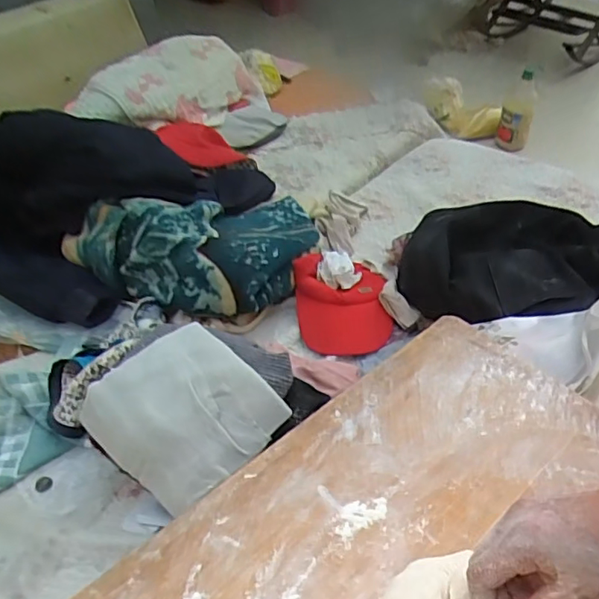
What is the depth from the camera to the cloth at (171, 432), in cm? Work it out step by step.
Edge pixels: (122, 469), (244, 361)
Real size across the line of sight: about 21.6 cm
Size in the image = sqrt((244 - 122)^2 + (469 - 361)^2) = 163 px
Focal length: about 540 px
Depth = focal length * real size / size in the image = 540 * 21.6 / 163 = 71.6 cm
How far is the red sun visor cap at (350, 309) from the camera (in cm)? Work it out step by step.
Edge pixels: (319, 253), (320, 355)
Real size across the line of sight: about 19.5 cm
Size in the image = sqrt((320 - 319)^2 + (355 - 253)^2) = 102 px
Depth = focal length * real size / size in the image = 540 * 19.5 / 102 = 103.2 cm
